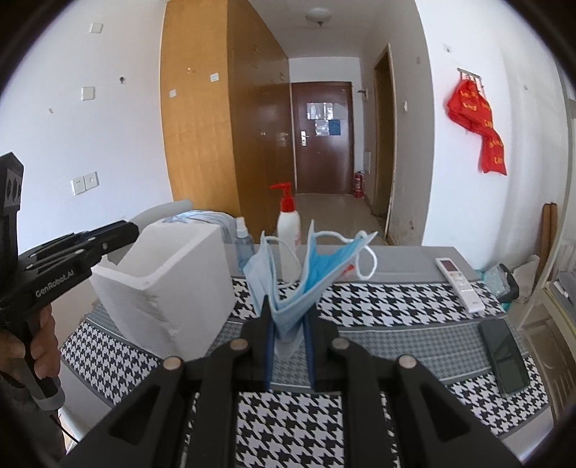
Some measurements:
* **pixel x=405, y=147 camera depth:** 1.49 metres
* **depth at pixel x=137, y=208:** 1.21 metres
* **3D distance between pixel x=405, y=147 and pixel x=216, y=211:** 1.59 metres
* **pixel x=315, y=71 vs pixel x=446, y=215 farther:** pixel x=315, y=71
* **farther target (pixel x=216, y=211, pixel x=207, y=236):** pixel x=216, y=211
